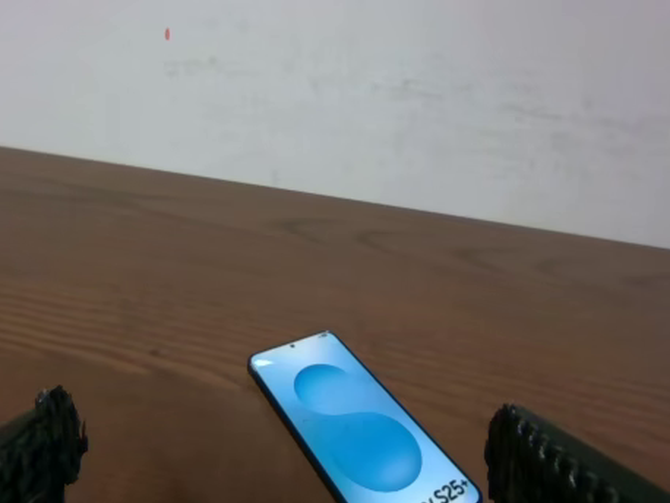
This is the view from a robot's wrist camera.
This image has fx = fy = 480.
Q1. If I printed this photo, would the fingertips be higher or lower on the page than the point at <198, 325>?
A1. lower

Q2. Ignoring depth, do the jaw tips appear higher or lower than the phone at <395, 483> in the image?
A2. higher

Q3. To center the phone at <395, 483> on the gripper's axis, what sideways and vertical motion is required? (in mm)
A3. 62 to the right and 154 down

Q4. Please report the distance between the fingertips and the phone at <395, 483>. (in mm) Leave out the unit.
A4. 201

